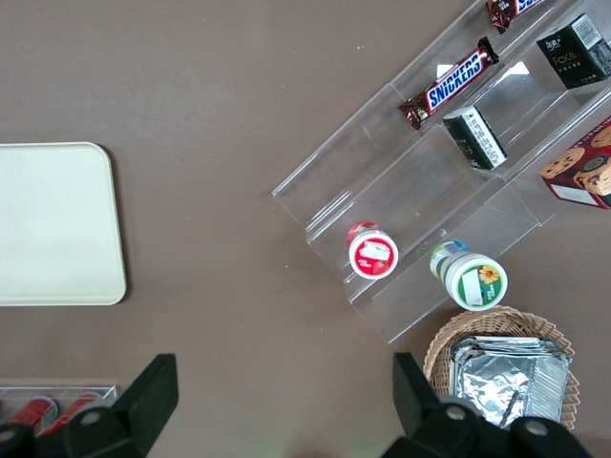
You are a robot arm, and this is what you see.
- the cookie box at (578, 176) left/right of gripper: Right
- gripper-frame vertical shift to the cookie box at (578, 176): Up by 0.08 meters
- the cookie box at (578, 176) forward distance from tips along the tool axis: 0.21 meters
